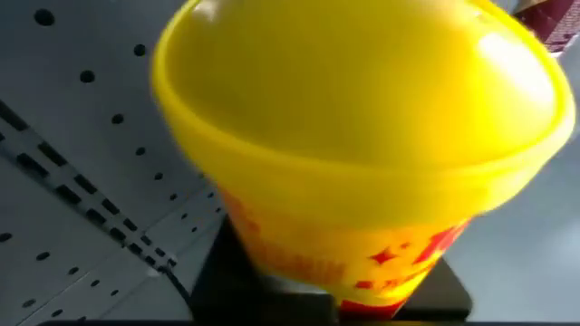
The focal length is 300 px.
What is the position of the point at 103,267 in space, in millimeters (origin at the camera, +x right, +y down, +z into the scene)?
(-132, 70, 206)

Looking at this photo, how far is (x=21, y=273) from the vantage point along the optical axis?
16.7 cm

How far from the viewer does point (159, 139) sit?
0.188m

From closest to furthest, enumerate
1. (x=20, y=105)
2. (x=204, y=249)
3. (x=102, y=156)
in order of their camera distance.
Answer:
(x=20, y=105)
(x=102, y=156)
(x=204, y=249)

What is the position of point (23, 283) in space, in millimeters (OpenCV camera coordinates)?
(-157, 67, 172)

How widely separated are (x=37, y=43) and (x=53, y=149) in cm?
4.9

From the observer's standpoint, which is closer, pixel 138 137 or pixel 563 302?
pixel 138 137

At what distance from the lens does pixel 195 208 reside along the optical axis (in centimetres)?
24.1

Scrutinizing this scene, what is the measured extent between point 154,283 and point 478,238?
26.7 centimetres

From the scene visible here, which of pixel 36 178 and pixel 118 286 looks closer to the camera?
pixel 36 178

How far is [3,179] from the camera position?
0.137m

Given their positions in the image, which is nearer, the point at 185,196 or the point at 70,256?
the point at 70,256

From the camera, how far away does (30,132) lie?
5.26 inches

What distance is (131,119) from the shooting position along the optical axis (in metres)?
0.166

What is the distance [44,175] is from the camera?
147 millimetres

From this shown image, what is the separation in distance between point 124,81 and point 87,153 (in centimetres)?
4.4

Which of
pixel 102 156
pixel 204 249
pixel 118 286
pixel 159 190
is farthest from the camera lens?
pixel 204 249

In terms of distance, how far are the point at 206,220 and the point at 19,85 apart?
0.162 m

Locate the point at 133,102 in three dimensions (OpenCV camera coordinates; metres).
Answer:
(-0.087, -0.037, 0.163)

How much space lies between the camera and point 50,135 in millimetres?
140

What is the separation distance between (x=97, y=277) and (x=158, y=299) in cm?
4.9

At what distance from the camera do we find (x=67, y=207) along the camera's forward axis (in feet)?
0.540
